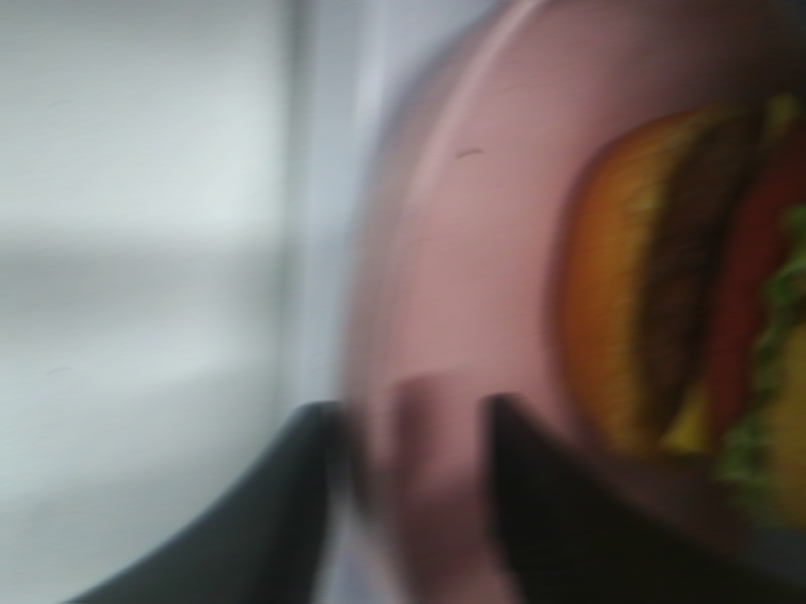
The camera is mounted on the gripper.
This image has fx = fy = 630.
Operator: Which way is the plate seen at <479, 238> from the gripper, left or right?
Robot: Right.
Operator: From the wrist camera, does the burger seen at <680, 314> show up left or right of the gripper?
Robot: Right.
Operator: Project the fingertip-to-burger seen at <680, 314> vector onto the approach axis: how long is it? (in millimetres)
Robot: Around 44 millimeters.
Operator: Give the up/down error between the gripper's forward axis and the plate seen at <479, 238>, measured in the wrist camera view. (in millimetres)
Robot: Up 23 millimeters.
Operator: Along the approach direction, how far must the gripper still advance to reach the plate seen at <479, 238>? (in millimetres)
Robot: Around 56 millimeters.
